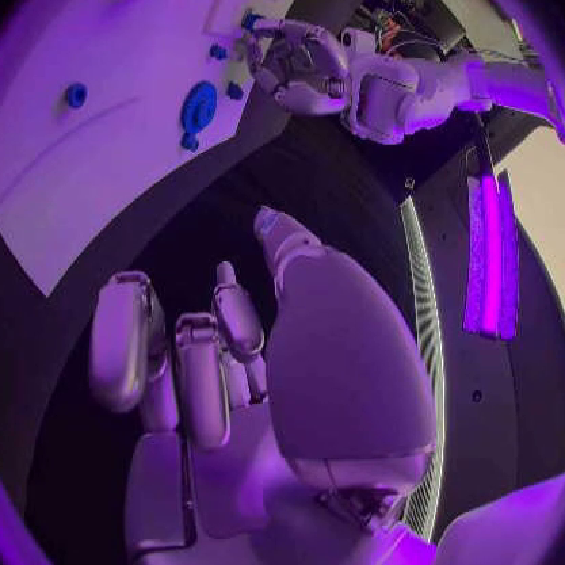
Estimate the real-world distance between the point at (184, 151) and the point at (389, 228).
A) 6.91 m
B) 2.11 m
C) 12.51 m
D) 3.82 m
B)
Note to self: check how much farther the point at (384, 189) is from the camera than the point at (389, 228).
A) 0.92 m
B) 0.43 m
B)
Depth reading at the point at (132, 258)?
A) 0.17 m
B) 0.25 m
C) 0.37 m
B)
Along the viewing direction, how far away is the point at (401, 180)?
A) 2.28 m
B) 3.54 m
A)
